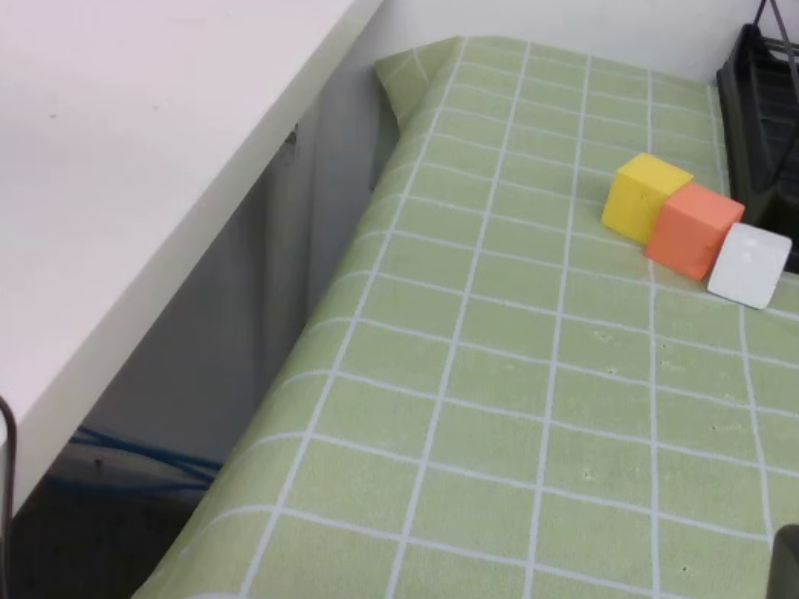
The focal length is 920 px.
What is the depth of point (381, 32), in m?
0.76
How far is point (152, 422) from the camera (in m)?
1.12
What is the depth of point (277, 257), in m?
0.84
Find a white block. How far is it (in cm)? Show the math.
Pixel: (749, 269)
Opposite edges: (736, 302), (762, 229)
Apparent size = √((762 - 736)² + (302 - 229)²) = 77 px
Actual size ≈ 4.1 cm
Distance from the camera = focal length · actual size / apparent size = 920 · 4.1 / 77 = 49.0 cm
